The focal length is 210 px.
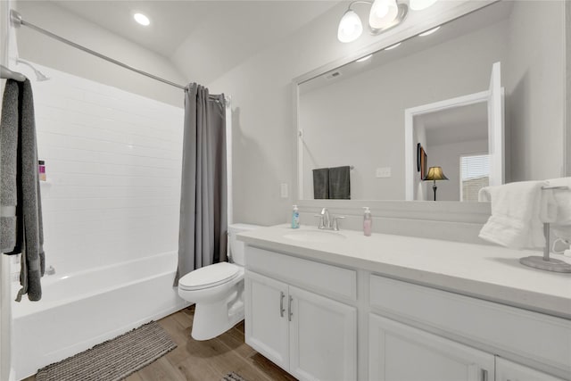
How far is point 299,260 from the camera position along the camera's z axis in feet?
3.53

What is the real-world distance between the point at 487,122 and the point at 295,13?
1502 mm

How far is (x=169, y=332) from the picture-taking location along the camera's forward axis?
5.34 ft

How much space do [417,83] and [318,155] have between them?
737 mm

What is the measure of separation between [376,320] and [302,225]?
897 mm

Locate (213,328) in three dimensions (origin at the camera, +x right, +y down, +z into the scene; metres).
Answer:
(-0.53, 1.02, 1.58)

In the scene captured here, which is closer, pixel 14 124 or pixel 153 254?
pixel 14 124

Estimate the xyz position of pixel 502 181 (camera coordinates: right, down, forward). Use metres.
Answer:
(1.04, -0.04, 1.02)

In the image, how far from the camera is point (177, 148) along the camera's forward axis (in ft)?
8.46

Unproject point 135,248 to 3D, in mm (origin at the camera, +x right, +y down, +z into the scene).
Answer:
(-1570, 606, 2227)

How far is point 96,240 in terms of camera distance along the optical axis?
1.99m

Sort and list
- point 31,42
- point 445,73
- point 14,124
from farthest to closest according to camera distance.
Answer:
point 31,42 > point 445,73 > point 14,124

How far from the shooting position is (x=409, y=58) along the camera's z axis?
4.09ft

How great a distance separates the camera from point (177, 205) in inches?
101

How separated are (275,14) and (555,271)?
2.17 meters

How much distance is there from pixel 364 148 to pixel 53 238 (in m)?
2.56

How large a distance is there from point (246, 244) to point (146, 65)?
2397mm

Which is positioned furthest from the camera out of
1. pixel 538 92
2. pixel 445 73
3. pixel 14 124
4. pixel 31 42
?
pixel 31 42

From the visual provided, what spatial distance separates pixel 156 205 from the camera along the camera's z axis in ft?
7.87

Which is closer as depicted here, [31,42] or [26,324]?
[26,324]

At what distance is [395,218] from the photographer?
129cm

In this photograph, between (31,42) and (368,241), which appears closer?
(368,241)

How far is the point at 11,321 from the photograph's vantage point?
1.16 meters
